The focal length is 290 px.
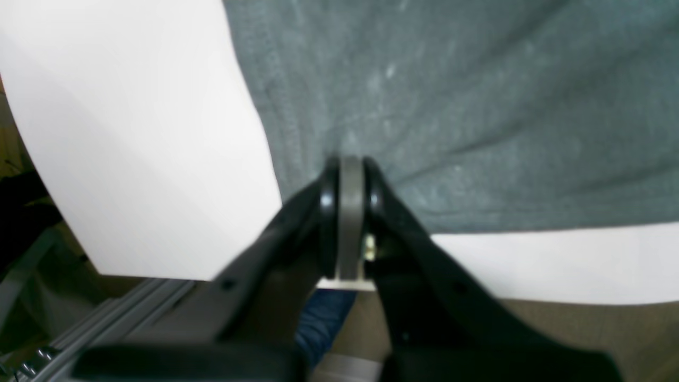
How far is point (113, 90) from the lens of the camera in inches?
5.39

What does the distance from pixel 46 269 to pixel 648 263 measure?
1.297m

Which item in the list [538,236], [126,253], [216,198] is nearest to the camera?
[538,236]

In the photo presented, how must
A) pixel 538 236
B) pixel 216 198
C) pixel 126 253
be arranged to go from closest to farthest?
pixel 538 236 → pixel 216 198 → pixel 126 253

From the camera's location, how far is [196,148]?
0.442ft

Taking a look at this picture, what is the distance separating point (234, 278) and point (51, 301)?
123.7cm

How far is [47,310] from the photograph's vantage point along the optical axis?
0.908 m

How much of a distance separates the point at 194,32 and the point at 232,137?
0.135 feet

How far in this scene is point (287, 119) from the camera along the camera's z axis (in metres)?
0.113

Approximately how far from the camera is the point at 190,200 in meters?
0.152

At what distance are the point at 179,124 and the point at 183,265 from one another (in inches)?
3.70

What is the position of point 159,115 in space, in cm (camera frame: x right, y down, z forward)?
(-8.7, -3.7, 13.4)

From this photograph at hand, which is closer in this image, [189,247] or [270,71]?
[270,71]

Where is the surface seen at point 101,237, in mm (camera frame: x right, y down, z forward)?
(-173, 31, 202)

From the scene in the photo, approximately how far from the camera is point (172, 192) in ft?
0.507

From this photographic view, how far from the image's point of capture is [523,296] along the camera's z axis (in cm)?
11.5

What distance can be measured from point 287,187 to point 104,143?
0.373 ft

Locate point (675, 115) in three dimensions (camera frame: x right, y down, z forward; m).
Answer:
(0.091, -0.022, 0.077)

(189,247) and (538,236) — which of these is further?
(189,247)

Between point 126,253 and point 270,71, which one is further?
point 126,253

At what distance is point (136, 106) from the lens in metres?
0.136

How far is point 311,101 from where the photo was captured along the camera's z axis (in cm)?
10.9

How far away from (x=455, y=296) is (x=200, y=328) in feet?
0.167
